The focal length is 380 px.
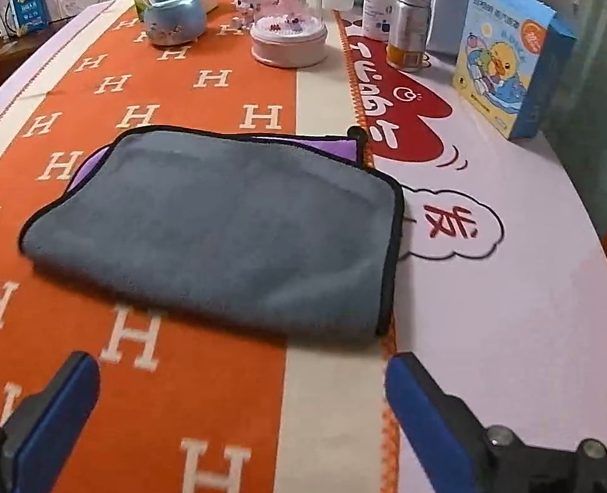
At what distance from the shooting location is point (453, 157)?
0.38 meters

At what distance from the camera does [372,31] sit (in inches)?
21.20

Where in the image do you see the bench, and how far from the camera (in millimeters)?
(521, 319), 271 millimeters

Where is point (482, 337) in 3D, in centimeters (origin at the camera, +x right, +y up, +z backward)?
(13.8, -6.8, -26.1)

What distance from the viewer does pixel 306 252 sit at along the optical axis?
0.28 meters

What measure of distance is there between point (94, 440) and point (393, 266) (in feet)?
0.77

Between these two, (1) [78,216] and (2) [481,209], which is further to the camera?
(2) [481,209]

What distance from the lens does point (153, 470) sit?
19.3 centimetres

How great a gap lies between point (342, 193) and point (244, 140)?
116mm

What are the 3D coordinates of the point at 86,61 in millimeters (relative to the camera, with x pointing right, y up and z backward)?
(-354, 320, -511)

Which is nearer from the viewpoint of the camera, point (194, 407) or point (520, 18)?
point (194, 407)

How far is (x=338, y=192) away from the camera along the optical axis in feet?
1.04

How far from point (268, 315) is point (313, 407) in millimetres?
67

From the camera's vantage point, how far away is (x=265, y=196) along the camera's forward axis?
311mm

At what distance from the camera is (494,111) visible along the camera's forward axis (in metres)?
0.41

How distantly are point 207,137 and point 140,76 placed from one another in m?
0.21

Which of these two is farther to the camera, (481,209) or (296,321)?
(481,209)

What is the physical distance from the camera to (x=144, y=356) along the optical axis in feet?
0.78

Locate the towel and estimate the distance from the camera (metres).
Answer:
[229,232], 0.284 metres
